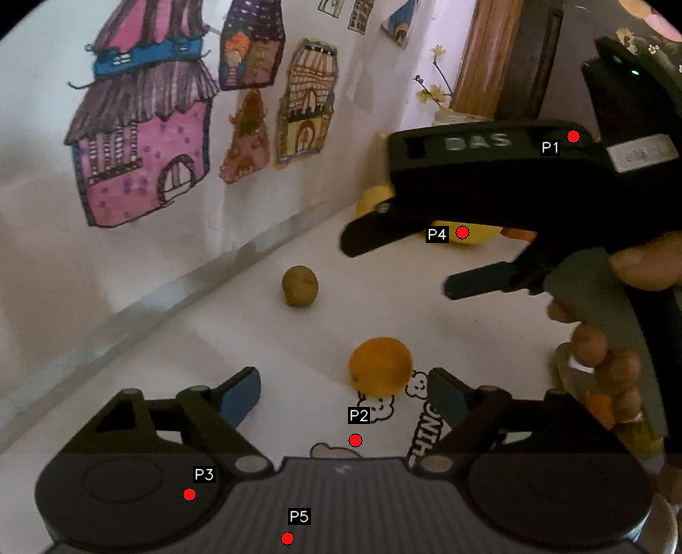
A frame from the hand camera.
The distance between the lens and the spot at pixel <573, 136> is 7.5 cm.
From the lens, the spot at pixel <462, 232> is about 35.7 cm away.
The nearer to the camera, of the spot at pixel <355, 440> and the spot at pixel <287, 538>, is the spot at pixel <287, 538>.
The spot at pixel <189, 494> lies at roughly 4.5 cm from the camera.
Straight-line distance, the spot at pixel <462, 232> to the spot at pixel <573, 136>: 29.1 cm.
